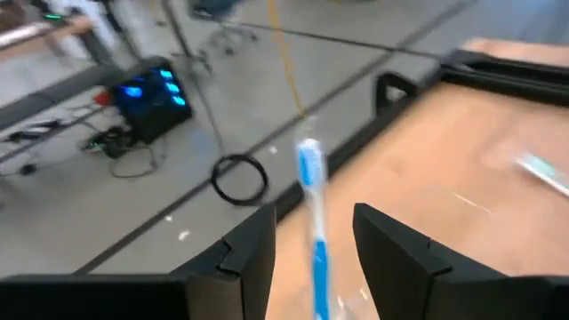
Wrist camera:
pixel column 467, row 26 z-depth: 8 ft
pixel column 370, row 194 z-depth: 1 ft
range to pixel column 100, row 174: 7 ft
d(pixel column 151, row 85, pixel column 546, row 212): 7 ft
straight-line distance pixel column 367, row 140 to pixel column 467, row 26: 9 ft
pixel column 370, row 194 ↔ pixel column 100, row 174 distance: 7 ft
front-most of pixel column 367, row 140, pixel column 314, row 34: pixel column 367, row 140
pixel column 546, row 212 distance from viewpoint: 1 ft
